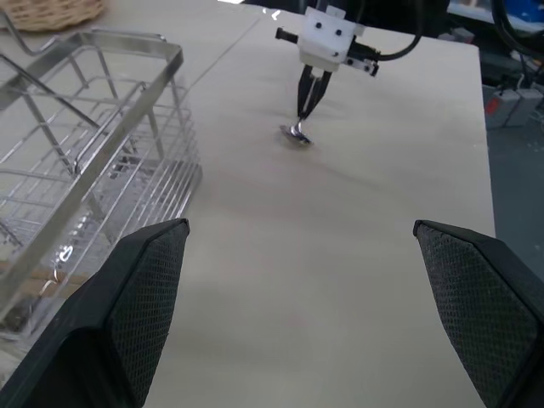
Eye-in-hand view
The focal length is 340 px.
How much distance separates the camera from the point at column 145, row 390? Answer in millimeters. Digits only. 68
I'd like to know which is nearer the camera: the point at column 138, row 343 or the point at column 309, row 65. point at column 138, row 343
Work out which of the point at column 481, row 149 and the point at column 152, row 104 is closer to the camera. point at column 152, row 104
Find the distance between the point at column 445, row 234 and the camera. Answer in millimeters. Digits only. 86
